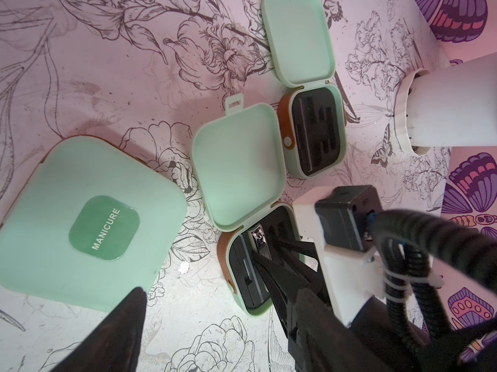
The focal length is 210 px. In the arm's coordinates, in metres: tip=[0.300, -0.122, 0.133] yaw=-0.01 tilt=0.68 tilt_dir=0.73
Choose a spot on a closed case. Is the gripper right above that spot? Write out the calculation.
Closed case: at (86, 231)
Where the gripper would land: (166, 243)
Error right in the image ≈ -0.056 m
Error up in the image ≈ 0.016 m
Image right, in the arm's axes = (cos(yaw), sin(yaw)) = (cos(-0.01), sin(-0.01)) = (1.000, -0.010)
Image up, in the arm's axes = (-sin(yaw), cos(yaw)) = (0.010, 1.000)
Move = error right × image right + error up × image up = -0.056 × (1.000, -0.010) + 0.016 × (0.010, 1.000) = (-0.056, 0.017) m
New position = tip + move = (0.300, -0.122) + (-0.056, 0.017) = (0.244, -0.105) m
Length of the move = √((-0.056)² + 0.017²) = 0.059 m
Lined up (within 0.02 m)? 0.059 ≥ 0.02, so no
